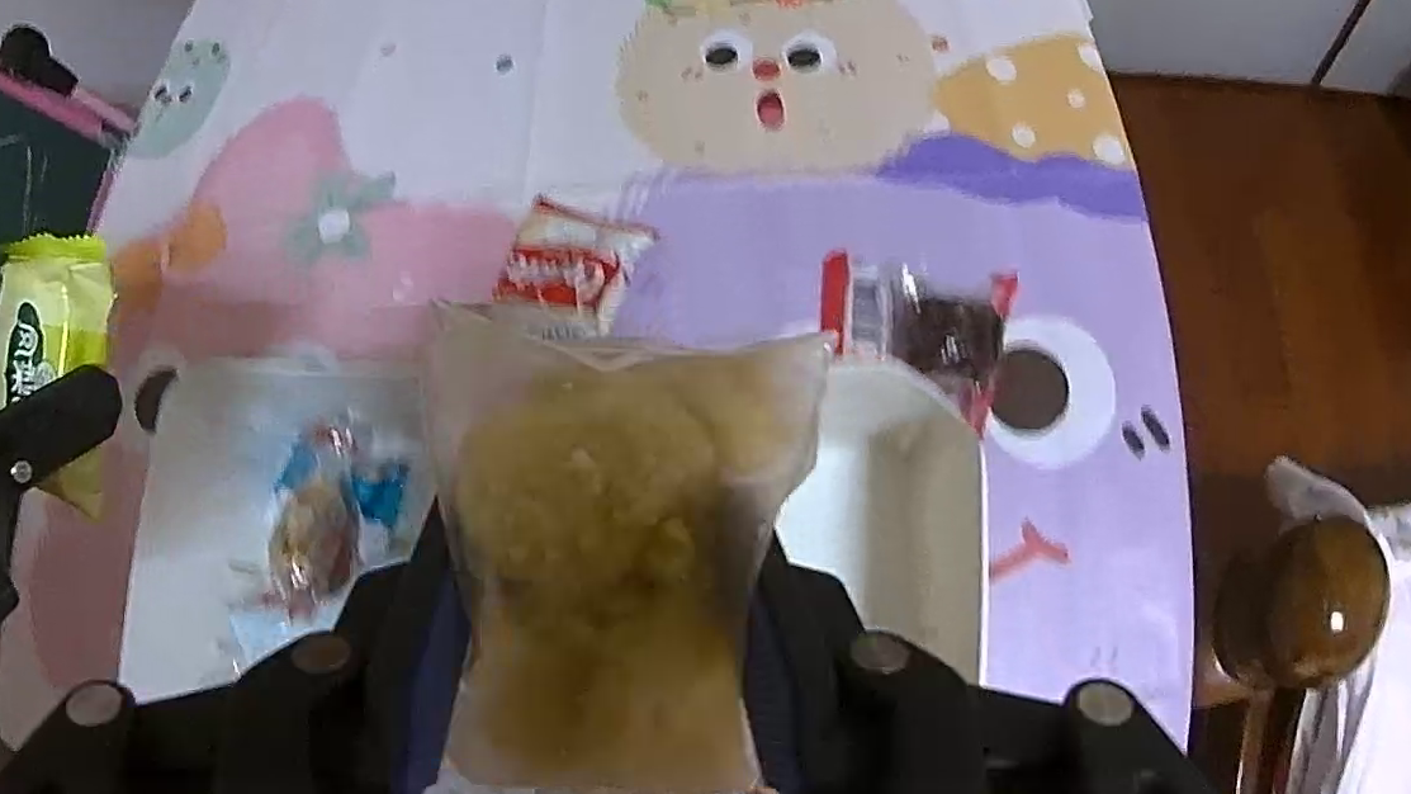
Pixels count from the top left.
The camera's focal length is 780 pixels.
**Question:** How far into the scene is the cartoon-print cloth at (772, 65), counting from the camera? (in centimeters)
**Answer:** I'd say 39.3 cm.

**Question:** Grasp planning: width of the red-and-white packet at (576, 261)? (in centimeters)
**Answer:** That'd be about 5.9 cm.

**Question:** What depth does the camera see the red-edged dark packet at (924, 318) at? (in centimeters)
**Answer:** It's roughly 31.4 cm from the lens.

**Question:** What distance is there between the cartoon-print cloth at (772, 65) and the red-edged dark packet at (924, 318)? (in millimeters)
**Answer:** Estimated: 162 mm.

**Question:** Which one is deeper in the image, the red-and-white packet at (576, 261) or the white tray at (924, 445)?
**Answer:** The red-and-white packet sits farther back.

